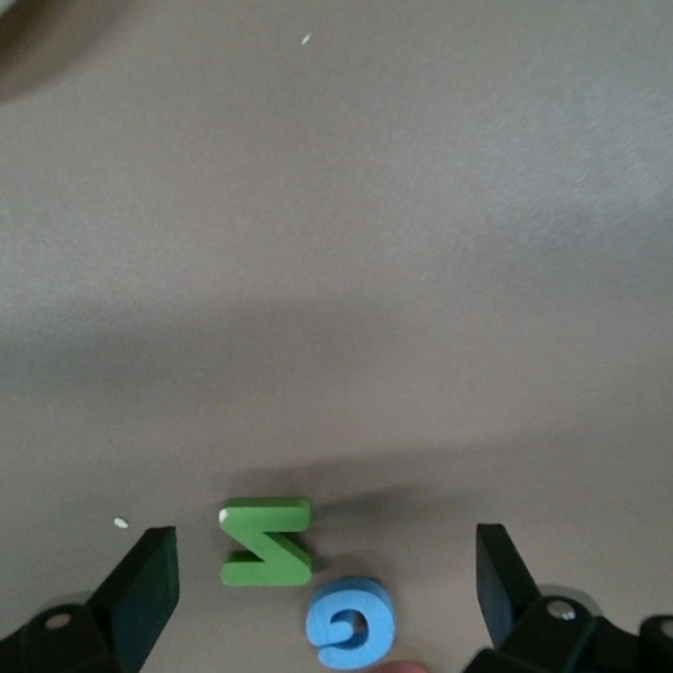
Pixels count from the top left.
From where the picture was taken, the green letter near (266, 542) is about nineteen centimetres away.
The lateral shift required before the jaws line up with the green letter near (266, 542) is two centimetres left.
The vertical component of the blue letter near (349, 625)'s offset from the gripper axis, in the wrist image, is five centimetres down.
